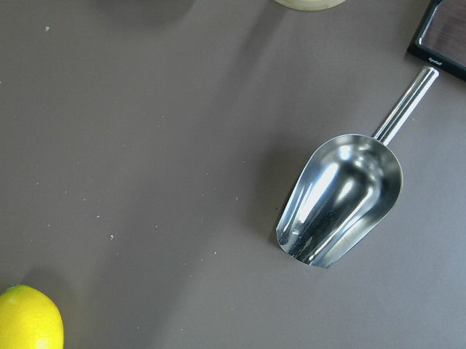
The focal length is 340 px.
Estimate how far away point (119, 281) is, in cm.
36.1
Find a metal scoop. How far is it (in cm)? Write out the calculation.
Pixel: (350, 182)
Opposite edges: (337, 137), (397, 197)
Size in pixels = √((397 - 337)² + (197 - 137)²) = 85 px
Actual size ≈ 8.6 cm
Depth = focal length × actual size / size in pixels = 340 × 8.6 / 85 = 34.4 cm
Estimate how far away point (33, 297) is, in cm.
32.5
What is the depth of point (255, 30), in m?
0.402
